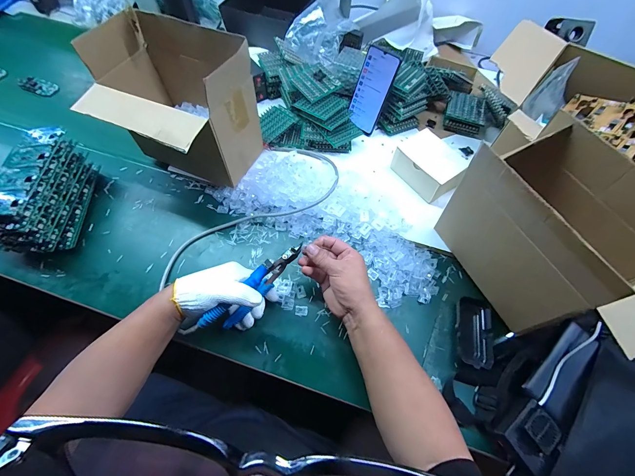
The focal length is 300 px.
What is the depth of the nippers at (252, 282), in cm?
45.8
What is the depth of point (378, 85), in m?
0.633
